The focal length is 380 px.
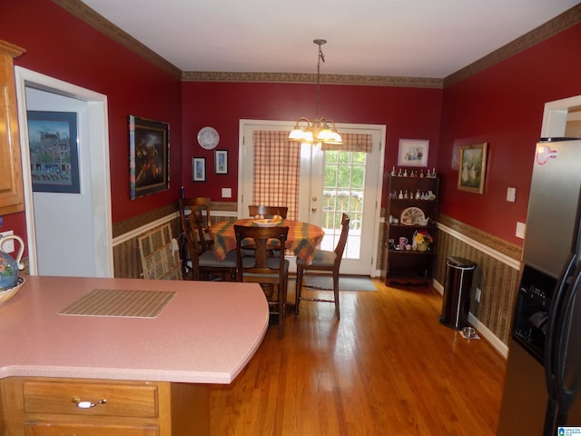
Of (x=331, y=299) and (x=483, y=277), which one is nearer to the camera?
(x=483, y=277)

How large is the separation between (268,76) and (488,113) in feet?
8.87

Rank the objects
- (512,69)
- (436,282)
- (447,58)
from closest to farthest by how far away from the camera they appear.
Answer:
(512,69) < (447,58) < (436,282)

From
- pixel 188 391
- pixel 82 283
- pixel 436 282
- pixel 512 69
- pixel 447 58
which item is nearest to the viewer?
pixel 188 391

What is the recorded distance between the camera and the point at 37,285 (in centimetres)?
194

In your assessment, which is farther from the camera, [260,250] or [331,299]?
[331,299]

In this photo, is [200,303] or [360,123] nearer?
[200,303]

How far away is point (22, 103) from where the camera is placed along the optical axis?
7.30 ft

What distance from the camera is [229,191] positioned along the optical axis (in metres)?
5.28

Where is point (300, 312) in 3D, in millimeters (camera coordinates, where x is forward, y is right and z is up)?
(4082, 102, -1007)

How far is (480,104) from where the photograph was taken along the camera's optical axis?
155 inches

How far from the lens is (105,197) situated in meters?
3.24

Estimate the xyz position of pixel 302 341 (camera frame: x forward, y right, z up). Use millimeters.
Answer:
(3457, 111, -1117)

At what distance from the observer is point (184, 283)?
2.05 metres

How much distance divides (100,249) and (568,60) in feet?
12.8

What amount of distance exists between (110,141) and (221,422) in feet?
8.01

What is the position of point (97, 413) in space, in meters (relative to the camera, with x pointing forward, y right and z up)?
(1.35, -0.69, -0.70)

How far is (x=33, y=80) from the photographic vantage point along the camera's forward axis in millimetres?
2324

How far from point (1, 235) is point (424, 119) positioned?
4.72 metres

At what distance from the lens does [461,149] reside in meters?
4.28

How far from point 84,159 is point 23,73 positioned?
1.07 m

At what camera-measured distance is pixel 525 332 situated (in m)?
1.92

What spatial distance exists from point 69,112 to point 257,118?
8.04 feet
